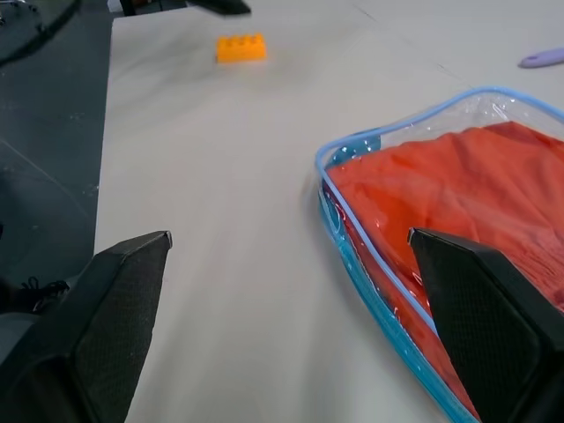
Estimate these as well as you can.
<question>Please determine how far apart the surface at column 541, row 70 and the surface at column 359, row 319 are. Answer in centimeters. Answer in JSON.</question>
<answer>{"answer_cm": 39.7}</answer>
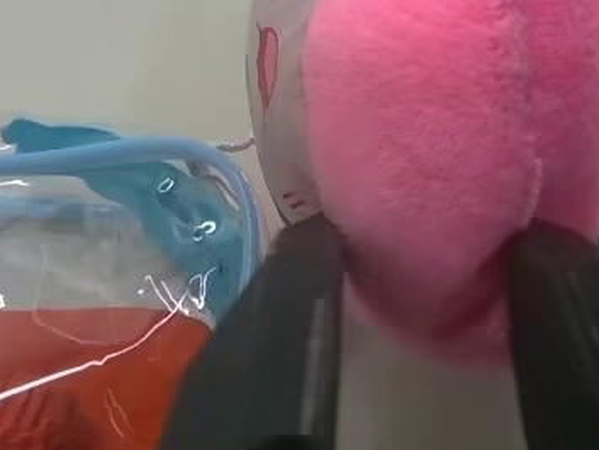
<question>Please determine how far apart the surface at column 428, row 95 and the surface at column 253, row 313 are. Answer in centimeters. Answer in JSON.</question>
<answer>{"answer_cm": 3.1}</answer>
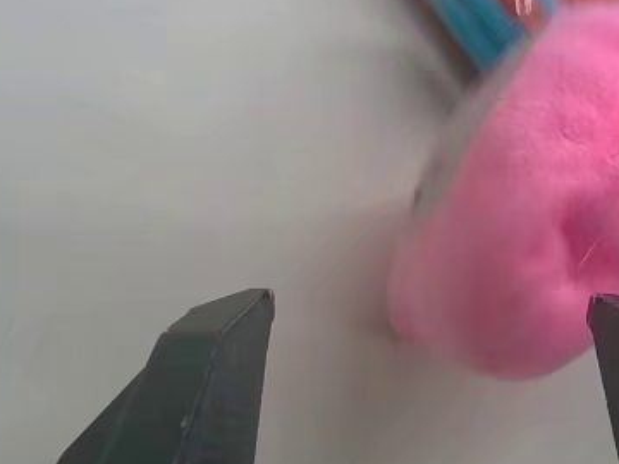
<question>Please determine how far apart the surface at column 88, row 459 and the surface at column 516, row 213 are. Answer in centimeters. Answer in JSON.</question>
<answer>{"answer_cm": 7.4}</answer>
